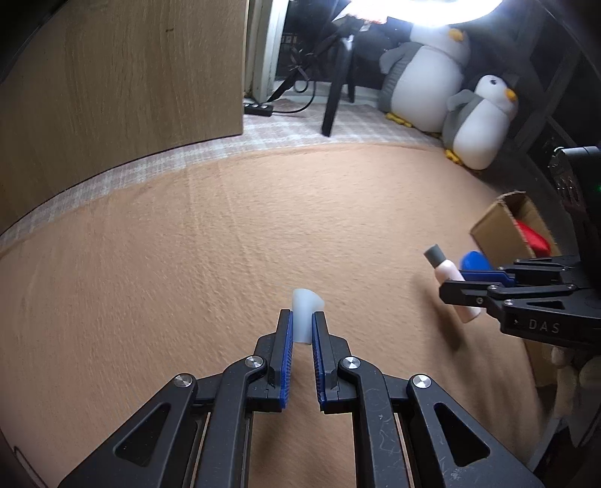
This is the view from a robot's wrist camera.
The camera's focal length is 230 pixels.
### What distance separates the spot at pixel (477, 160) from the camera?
31.8 centimeters

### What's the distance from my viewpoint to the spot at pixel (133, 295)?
14.0 centimeters

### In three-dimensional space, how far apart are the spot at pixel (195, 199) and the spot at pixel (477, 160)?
47.1 centimeters

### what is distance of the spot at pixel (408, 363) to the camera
15.1 centimeters

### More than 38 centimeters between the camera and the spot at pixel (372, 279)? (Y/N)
N

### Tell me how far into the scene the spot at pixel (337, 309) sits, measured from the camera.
16.5 centimeters

